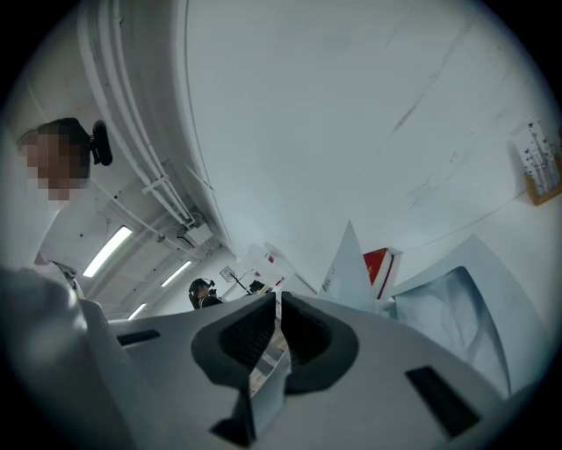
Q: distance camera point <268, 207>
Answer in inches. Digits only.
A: 31.7
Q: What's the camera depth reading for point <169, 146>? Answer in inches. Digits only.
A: 59.7
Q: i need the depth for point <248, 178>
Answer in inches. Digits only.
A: 29.6
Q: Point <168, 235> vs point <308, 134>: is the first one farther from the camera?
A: yes
